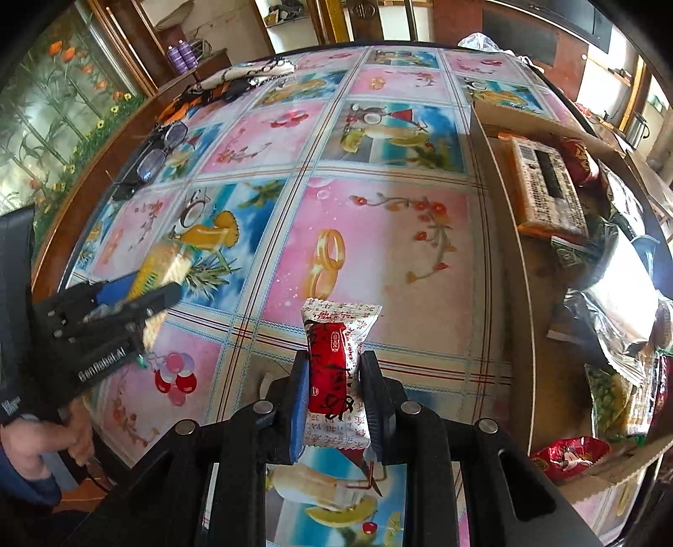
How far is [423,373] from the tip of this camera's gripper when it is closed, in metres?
0.05

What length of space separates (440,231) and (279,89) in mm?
359

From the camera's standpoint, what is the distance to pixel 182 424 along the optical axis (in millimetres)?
64

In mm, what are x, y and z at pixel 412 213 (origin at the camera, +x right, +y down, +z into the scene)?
(57, -55, 173)

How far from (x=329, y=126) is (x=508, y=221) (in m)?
0.20

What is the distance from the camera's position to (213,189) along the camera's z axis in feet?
0.77

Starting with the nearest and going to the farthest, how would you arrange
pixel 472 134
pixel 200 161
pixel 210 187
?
pixel 472 134 < pixel 210 187 < pixel 200 161

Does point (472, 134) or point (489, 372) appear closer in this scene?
point (489, 372)

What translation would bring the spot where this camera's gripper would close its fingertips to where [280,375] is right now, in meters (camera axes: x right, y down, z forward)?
(-0.032, 0.014, 0.017)

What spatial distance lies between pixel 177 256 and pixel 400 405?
184mm

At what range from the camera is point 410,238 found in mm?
166

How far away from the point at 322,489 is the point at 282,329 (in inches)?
4.03

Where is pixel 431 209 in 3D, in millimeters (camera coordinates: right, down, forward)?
(72, -59, 172)

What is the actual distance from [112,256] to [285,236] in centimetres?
25.4

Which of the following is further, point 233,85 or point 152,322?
point 233,85

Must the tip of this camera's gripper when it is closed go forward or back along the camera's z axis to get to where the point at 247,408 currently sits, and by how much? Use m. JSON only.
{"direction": "back", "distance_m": 0.053}

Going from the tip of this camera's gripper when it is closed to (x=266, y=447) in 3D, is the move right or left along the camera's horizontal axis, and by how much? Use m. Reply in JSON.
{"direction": "left", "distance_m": 0.021}

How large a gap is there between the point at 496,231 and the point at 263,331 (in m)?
0.18

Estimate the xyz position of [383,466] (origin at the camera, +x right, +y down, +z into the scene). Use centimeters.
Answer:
(2.8, 9.6, 11.5)

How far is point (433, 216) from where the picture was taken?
0.17 metres

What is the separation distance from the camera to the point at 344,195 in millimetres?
191

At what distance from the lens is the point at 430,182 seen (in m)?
0.18

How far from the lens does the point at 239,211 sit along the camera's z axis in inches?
8.23

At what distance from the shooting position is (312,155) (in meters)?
0.22

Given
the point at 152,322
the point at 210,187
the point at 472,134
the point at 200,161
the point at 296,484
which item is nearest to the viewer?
the point at 296,484

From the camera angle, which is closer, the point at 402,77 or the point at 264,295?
the point at 264,295

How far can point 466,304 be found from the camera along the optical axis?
0.463 ft
